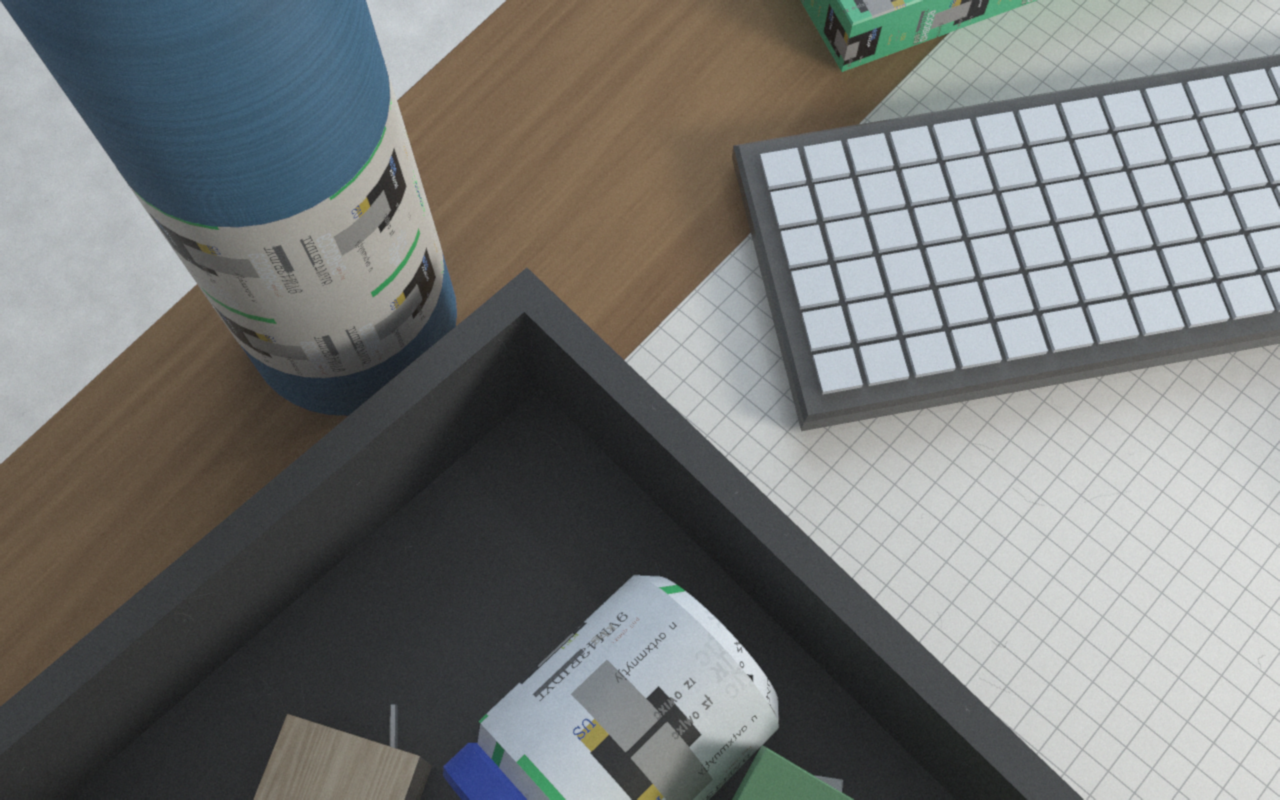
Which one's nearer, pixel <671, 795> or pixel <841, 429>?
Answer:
pixel <671, 795>
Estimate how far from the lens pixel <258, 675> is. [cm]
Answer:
about 49.3 cm
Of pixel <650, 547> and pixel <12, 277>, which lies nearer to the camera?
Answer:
pixel <650, 547>
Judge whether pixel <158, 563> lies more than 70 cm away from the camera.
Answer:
no
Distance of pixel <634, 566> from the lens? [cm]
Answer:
about 50.8 cm
